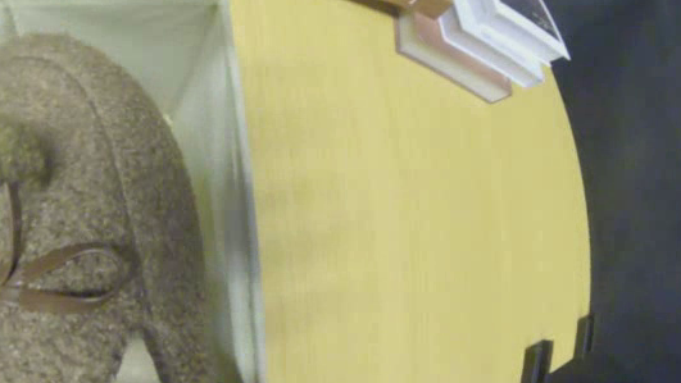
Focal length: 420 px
The real-world distance between pixel column 75, row 219 and pixel column 159, row 54 is approximately 0.14 metres.
Pixel column 164, row 46 appears at a camera distance of 0.19 metres.
The z-distance from the camera to pixel column 484, row 204 is 0.48 metres.
